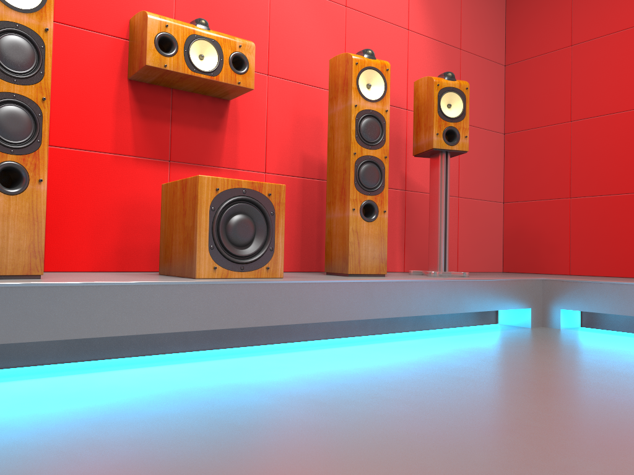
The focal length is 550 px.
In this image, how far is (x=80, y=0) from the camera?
2.25m

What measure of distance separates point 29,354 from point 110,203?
87cm

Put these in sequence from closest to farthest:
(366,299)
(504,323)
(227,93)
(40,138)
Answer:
1. (40,138)
2. (366,299)
3. (227,93)
4. (504,323)

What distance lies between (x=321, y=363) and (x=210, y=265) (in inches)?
20.5

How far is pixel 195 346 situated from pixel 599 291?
1892 millimetres

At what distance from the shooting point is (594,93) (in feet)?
11.3

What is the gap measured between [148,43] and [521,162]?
2695mm

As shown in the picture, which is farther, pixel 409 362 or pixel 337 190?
pixel 337 190

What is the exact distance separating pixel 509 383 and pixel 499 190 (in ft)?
8.66

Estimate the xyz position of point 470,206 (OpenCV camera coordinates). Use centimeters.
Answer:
(105, -21, 374)

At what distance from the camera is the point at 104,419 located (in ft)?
3.62

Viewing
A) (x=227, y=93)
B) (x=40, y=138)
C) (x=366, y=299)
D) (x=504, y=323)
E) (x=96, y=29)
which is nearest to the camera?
(x=40, y=138)

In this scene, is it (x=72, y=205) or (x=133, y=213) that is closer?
(x=72, y=205)

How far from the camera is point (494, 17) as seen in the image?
392 cm

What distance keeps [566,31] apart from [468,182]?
1.17 m

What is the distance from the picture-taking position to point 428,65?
11.5 feet

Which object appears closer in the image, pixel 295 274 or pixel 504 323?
pixel 295 274

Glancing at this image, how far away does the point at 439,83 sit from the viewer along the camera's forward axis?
278cm

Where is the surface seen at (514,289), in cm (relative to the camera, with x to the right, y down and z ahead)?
(97, 25, 268)

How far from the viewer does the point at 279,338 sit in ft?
6.91

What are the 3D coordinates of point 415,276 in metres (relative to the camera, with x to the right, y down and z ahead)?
(0.47, 0.19, 2.62)

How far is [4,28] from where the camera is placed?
5.25 ft

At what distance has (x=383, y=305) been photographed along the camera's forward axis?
7.09 ft
